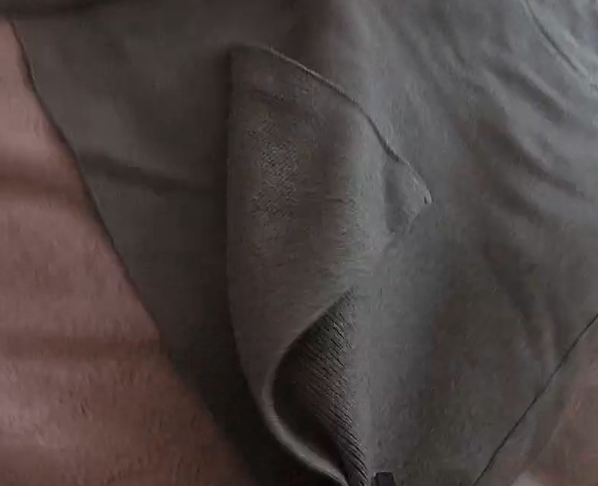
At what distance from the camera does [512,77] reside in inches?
12.04

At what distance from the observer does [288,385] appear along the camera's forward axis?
0.484ft

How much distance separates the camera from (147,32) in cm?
22.6

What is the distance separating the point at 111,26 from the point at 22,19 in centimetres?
5.3

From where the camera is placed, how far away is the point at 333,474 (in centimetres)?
13.5

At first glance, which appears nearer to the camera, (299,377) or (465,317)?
(299,377)

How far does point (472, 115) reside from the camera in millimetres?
275

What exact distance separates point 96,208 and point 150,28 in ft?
0.292

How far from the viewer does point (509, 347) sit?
0.682ft

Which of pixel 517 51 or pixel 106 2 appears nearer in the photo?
pixel 106 2

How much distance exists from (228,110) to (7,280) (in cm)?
9.9

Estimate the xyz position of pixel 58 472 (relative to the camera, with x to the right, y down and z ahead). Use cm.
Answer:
(-7.1, 6.2, 14.2)

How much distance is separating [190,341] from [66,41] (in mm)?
150

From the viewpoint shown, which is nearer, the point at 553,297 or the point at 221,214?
the point at 221,214

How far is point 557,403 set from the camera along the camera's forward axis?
0.680ft

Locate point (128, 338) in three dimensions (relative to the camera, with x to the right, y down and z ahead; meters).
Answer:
(-0.055, 0.029, 0.173)

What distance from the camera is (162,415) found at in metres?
0.163

